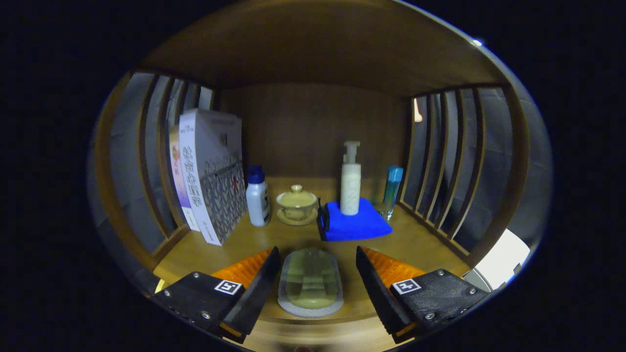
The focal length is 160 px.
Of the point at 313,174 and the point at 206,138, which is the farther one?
the point at 313,174

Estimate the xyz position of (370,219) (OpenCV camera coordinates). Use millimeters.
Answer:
(110, 88, 310)

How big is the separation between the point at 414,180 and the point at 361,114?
0.778 feet

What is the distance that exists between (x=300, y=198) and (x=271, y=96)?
0.924 feet

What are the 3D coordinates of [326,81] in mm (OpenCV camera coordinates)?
(21, -270, 302)

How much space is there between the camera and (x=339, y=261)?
0.220 meters

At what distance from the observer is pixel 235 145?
295 mm

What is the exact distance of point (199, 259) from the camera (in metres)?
0.179

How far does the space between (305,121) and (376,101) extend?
0.630ft

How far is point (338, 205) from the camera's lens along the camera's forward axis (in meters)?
0.379

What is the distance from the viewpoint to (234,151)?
29.3cm

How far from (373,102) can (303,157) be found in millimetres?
244

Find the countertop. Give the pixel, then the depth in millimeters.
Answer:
(415,239), 258 millimeters

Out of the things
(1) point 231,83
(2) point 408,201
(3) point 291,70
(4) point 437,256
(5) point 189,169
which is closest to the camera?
(5) point 189,169

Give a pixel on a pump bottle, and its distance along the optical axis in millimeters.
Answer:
[350, 181], 323 millimeters

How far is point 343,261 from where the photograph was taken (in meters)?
0.219

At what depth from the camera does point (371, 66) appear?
0.657ft

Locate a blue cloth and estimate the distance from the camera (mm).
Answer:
[354, 225], 292 mm

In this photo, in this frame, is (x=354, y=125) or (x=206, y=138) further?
(x=354, y=125)

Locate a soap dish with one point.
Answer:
(310, 282)

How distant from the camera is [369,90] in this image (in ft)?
1.072

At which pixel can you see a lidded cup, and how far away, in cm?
(296,203), 29.3 cm
